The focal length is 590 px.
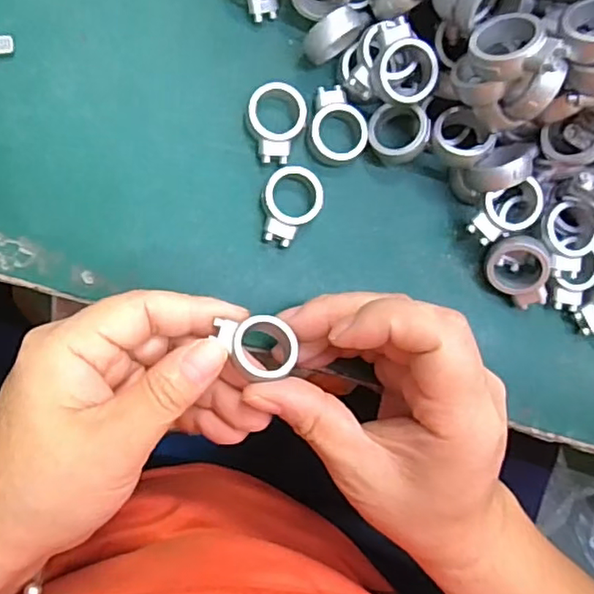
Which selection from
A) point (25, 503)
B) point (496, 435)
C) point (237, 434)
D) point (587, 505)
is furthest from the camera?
point (587, 505)

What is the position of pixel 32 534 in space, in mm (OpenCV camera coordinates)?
(-89, 79, 187)

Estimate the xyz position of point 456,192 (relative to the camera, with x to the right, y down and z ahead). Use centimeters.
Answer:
(7.3, -4.9, 28.2)

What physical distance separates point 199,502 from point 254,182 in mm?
190

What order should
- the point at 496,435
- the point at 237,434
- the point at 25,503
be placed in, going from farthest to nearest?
the point at 237,434
the point at 496,435
the point at 25,503

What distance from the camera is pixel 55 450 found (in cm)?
18.7

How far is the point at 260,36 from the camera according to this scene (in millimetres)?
264

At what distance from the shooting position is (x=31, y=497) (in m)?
0.185

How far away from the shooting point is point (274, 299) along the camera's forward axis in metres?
0.265

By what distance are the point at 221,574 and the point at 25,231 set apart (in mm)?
172

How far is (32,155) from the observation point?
0.239 metres

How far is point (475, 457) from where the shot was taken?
0.680ft

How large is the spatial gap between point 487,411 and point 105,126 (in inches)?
7.46

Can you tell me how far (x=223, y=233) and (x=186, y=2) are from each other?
0.104 meters

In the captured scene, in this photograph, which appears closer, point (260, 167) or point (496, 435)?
point (496, 435)

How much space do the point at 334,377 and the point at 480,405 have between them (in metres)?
0.083

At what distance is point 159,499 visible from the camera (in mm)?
329

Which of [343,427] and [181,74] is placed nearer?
[343,427]

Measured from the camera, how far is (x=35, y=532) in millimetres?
187

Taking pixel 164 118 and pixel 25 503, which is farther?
pixel 164 118

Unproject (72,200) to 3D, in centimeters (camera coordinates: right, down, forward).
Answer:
(-9.7, -4.2, 24.3)

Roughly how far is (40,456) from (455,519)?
0.492ft

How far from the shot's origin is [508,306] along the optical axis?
0.287 meters
